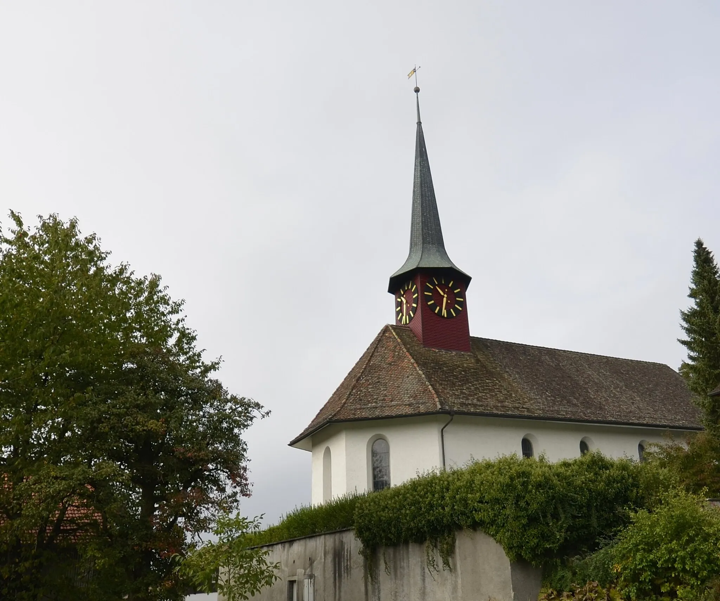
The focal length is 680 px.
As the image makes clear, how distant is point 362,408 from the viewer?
22500 mm

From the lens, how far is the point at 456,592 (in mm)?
14281

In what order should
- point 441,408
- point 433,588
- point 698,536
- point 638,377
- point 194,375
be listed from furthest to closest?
point 638,377 → point 441,408 → point 194,375 → point 433,588 → point 698,536

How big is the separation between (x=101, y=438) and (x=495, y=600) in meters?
9.61

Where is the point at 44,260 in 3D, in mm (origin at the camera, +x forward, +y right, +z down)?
(16797, -7805, -996)

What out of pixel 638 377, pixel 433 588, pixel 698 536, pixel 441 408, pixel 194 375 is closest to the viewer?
pixel 698 536

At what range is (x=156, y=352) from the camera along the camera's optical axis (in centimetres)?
1792

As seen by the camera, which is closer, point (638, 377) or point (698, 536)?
point (698, 536)

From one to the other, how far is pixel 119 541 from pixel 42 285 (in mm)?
6244

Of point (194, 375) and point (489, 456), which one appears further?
point (489, 456)

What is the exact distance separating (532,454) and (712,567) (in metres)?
13.7

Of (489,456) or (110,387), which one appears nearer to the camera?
(110,387)

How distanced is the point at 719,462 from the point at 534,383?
285 inches

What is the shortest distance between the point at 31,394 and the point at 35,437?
1.04m

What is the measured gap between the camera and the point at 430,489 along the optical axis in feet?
50.1

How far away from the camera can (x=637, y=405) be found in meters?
28.0

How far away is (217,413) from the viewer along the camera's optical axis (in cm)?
1745

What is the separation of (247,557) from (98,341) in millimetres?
6436

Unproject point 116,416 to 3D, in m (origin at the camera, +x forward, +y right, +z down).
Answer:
(15.98, -5.74, 2.73)

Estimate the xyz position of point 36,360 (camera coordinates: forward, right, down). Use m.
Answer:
(15.41, -7.33, 1.36)

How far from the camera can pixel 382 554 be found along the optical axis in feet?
53.5

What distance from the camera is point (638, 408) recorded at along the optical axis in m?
27.7

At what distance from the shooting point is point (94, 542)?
15.0m
